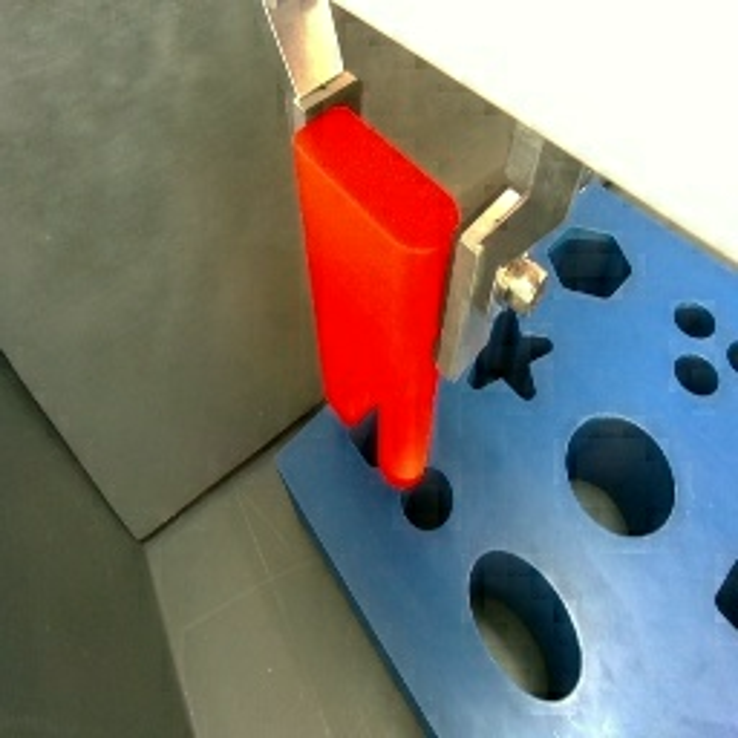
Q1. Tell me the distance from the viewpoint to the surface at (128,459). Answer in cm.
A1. Around 24.1 centimeters.

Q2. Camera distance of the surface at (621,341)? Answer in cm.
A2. Around 22.1 centimeters.

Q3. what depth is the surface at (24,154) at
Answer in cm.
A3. Around 21.6 centimeters.

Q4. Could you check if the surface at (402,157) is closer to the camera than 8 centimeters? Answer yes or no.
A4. No.

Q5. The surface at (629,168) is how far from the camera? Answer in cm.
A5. Around 6.8 centimeters.

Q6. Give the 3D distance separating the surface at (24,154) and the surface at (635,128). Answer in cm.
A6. Around 25.8 centimeters.

